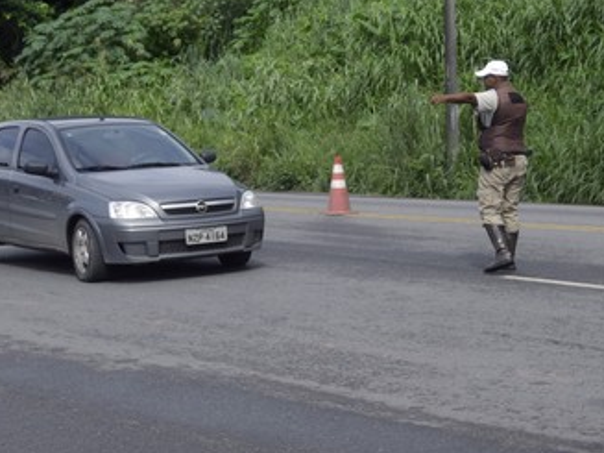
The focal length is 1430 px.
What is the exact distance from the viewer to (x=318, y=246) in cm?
1560

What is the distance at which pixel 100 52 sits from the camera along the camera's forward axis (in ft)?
121

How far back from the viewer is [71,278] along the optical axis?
43.9 ft

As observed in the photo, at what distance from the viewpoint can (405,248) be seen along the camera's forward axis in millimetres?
15112

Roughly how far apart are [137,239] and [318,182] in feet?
48.2

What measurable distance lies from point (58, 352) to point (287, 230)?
8461 millimetres

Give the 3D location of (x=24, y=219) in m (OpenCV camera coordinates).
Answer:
(-2.73, -0.07, 14.05)

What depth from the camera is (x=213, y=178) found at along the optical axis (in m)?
13.5

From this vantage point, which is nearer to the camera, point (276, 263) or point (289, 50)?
point (276, 263)

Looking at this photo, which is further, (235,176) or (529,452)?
(235,176)

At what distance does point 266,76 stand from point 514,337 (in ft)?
79.7

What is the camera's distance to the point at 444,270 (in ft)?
43.0

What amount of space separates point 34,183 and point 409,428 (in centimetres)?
761

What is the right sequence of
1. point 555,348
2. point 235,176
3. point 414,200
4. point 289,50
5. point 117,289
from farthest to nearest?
point 289,50, point 235,176, point 414,200, point 117,289, point 555,348

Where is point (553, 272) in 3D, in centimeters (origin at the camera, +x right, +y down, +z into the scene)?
(223, 41, 1272)

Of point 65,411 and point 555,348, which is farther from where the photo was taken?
point 555,348

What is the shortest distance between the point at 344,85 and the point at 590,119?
778 cm

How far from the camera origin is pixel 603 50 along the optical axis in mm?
27577

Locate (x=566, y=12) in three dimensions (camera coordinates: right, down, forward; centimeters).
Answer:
(552, -448, 2982)

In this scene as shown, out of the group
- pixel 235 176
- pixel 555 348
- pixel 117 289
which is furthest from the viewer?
pixel 235 176

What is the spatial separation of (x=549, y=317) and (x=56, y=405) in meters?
3.99

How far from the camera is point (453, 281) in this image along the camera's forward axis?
12.3m

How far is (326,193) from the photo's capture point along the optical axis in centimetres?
2651
